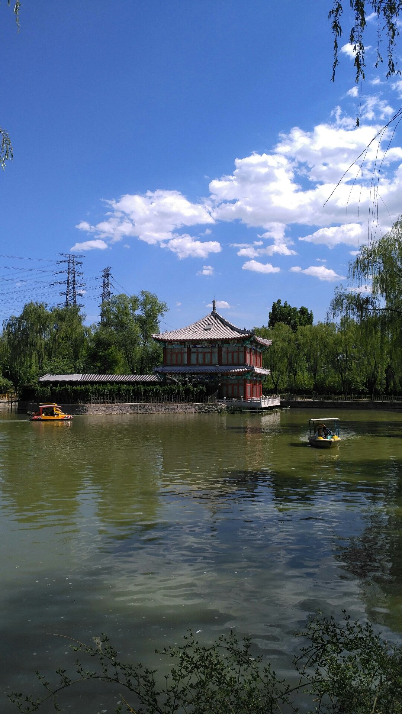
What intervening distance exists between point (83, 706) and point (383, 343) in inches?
972

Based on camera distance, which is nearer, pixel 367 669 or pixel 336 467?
pixel 367 669

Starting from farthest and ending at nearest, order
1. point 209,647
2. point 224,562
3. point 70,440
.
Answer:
point 70,440 > point 224,562 > point 209,647

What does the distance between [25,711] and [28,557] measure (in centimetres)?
377

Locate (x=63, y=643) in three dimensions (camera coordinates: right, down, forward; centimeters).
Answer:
(-130, 271, 477)

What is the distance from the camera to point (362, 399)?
5306 cm

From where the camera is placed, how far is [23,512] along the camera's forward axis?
9766 mm

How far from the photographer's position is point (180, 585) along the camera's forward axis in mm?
6066

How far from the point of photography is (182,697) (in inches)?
155

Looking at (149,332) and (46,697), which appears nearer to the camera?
(46,697)

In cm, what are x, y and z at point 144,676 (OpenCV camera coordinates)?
(-42, 239, 377)

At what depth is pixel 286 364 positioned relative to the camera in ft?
195

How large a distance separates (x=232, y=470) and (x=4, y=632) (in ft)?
33.3

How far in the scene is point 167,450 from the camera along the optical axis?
1912cm

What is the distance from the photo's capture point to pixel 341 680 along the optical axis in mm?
3531

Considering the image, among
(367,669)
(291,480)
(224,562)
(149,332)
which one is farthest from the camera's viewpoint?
(149,332)

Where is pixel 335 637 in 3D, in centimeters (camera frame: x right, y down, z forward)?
(111, 232, 415)

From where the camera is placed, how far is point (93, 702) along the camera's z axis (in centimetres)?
397

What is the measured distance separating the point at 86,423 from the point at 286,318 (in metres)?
43.8

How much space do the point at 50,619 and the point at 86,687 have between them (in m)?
1.20

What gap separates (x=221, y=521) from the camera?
9.01m

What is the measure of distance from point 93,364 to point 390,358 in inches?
1514

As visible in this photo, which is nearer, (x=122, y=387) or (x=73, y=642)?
(x=73, y=642)
